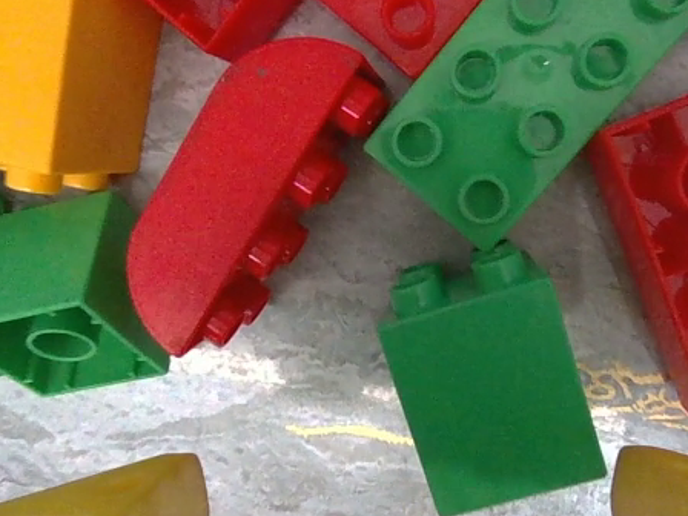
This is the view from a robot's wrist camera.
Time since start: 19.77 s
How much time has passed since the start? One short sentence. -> 19.77 seconds have passed since the start.
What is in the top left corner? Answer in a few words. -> An orange toy brick
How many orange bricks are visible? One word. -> One
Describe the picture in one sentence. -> Red, green and orange toy building bricks lie scattered on a grey, marked surface, with two yellowish gripper fingertips at the bottom edge.
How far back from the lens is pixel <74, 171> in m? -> It's about 0.119 meters away.
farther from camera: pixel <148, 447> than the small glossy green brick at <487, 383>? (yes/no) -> Yes.
